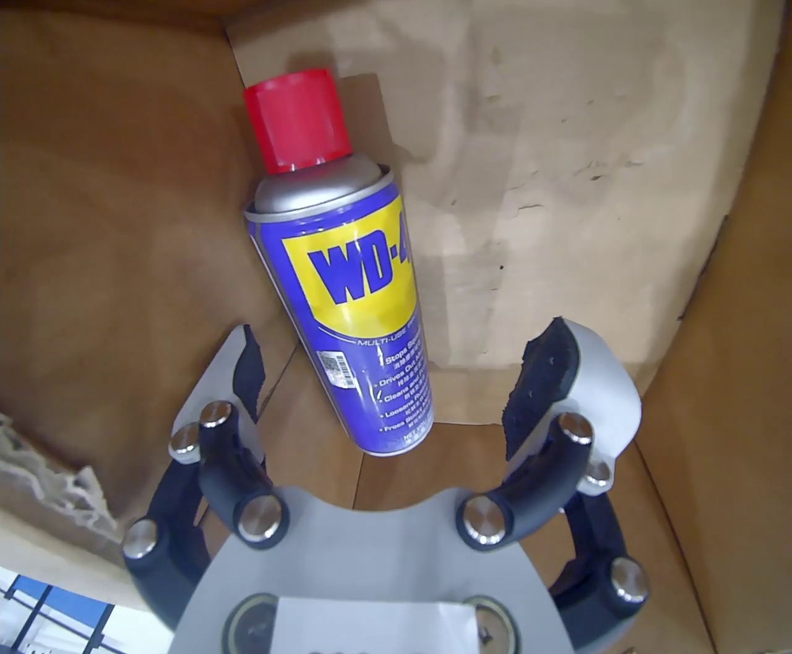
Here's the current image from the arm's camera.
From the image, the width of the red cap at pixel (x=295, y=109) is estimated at 31 mm.
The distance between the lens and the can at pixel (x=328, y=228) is 101 mm.
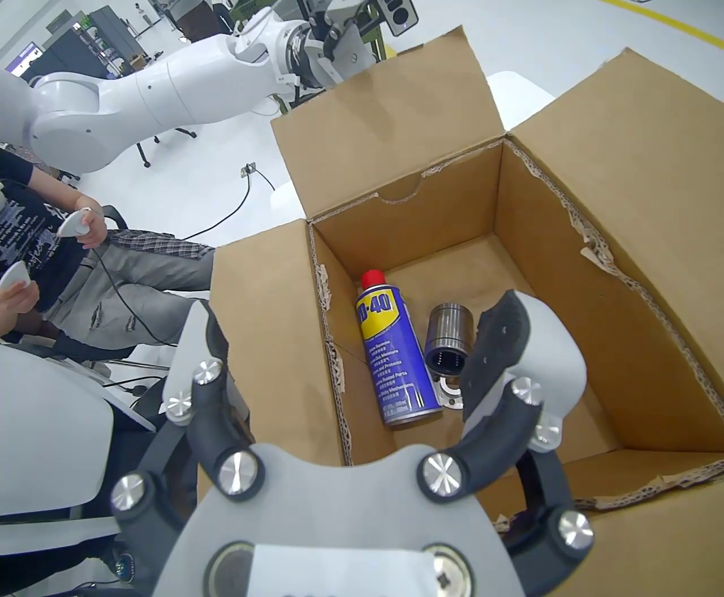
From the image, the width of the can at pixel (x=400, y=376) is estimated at 61 mm.
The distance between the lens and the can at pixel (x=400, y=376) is 287 mm.
